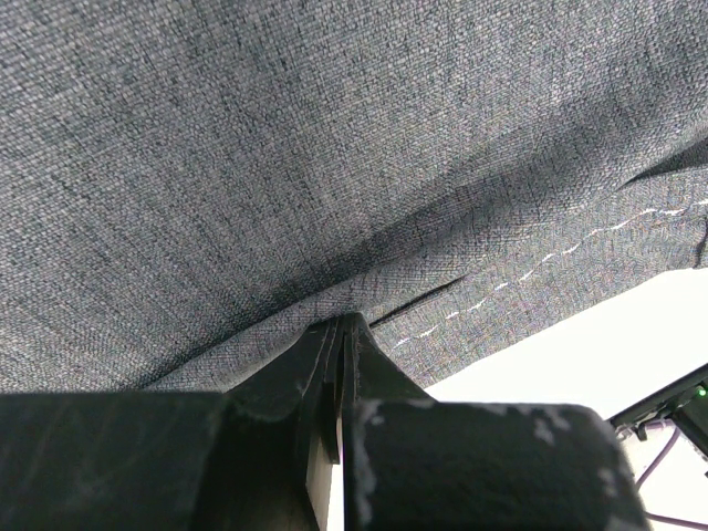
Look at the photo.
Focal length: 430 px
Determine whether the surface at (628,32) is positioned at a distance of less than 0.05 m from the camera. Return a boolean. false
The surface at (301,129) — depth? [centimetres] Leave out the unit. 9.9
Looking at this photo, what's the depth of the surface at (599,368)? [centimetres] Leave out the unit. 30.3
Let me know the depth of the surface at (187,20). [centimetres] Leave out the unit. 7.7
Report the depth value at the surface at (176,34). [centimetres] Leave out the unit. 7.8
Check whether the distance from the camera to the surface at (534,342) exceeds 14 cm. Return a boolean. true
